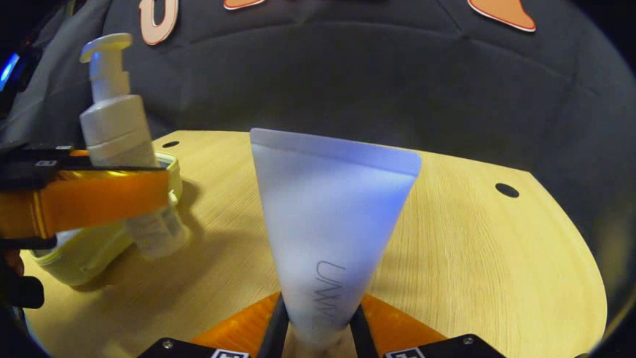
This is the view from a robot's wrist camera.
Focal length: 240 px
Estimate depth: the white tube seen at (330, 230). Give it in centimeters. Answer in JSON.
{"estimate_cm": 6.9}
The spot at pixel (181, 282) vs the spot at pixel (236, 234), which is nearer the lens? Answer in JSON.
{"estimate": "spot at pixel (181, 282)"}
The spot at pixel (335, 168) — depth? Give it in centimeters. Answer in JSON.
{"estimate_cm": 6.1}
